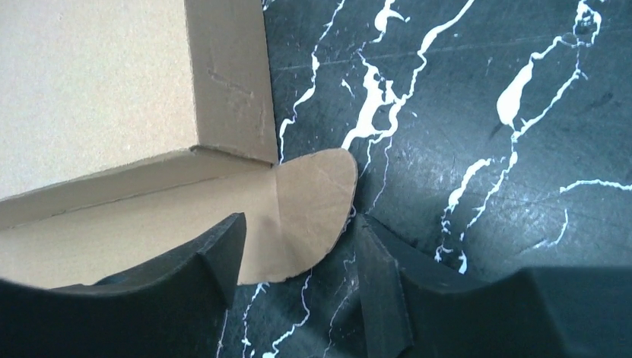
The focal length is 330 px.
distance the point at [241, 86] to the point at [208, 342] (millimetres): 105
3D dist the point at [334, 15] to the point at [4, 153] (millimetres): 175
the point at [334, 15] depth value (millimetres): 169
